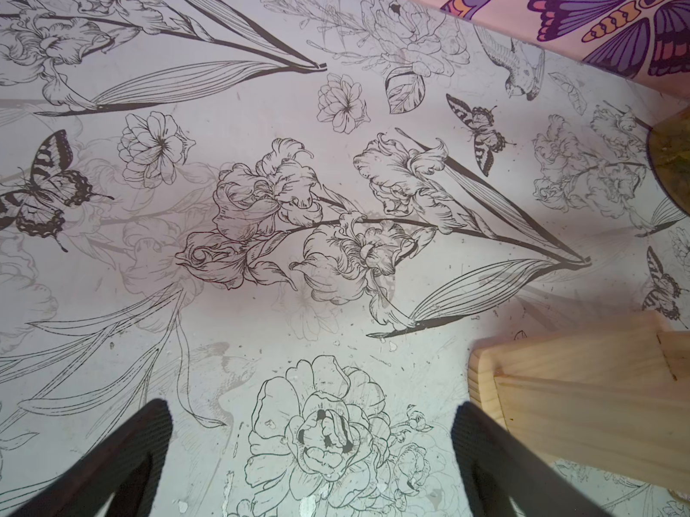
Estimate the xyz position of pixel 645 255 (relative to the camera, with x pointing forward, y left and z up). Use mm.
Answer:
(380, -347, 4)

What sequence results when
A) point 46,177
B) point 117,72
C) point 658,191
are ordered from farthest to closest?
1. point 658,191
2. point 117,72
3. point 46,177

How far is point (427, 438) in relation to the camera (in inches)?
9.39

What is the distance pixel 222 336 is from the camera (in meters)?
0.204

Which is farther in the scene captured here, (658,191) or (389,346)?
(658,191)

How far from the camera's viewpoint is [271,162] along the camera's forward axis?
24.9 centimetres

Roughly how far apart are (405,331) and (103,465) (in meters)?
0.219

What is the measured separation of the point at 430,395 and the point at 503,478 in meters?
0.180

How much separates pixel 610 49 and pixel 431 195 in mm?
410

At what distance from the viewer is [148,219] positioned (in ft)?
0.669

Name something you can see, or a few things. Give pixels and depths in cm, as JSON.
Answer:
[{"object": "tabletop", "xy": [225, 314], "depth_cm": 20.8}]

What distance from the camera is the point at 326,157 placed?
268 mm

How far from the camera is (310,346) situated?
22.4 centimetres

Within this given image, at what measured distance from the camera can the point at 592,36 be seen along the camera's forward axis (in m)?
0.447

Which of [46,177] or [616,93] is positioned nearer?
[46,177]

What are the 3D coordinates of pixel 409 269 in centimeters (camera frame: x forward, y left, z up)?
(26.9, -5.6, -0.9)

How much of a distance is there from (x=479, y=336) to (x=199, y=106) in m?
0.313

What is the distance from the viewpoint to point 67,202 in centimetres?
18.8
